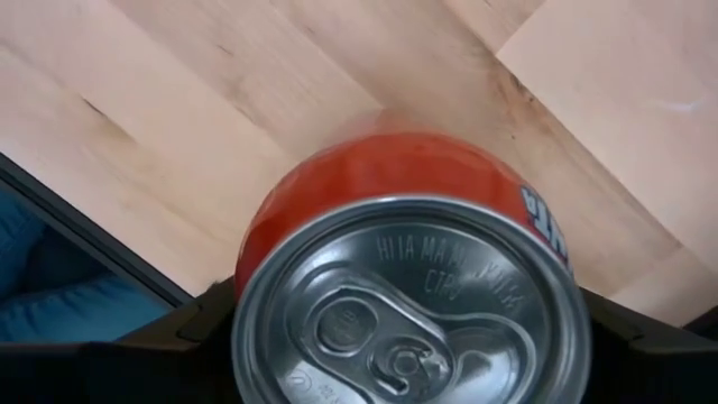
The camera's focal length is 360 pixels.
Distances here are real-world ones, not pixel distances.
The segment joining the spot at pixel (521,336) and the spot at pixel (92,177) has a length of 208 mm.
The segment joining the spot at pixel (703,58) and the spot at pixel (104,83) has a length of 256 mm.
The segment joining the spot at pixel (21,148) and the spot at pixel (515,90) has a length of 242 mm.
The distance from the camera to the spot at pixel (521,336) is 65 mm.
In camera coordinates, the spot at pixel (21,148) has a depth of 185 mm.
